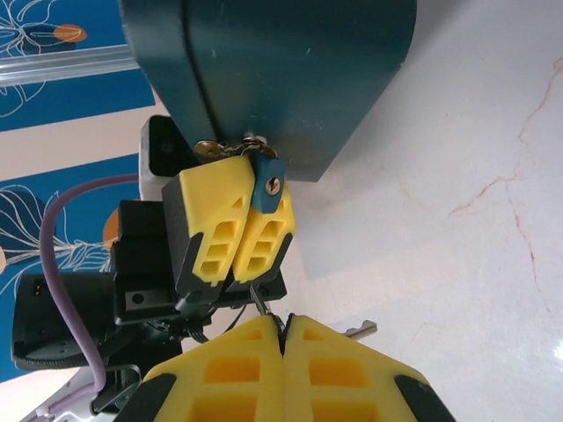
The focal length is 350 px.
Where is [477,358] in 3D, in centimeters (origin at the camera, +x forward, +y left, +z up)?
(19.3, -11.1, -8.3)

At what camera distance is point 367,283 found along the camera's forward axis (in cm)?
30.0

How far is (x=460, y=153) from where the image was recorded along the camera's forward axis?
0.17m

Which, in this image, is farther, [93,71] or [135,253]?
[93,71]

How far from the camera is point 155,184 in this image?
225 millimetres

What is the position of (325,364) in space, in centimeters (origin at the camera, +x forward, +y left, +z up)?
(7.2, -0.9, -3.2)

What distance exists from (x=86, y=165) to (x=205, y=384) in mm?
857

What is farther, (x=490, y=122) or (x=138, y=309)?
(x=138, y=309)

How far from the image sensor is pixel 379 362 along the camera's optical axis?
68 mm

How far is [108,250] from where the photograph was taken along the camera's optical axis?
775 millimetres

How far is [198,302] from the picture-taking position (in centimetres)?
18.4

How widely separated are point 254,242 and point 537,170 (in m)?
0.12

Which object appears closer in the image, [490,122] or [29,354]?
[490,122]

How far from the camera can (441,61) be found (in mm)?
165

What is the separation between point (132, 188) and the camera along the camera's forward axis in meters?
0.81

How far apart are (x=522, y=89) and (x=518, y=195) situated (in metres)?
0.04

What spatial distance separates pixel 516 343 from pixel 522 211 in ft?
0.22

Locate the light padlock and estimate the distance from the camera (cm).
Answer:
[270,186], 15.2 cm
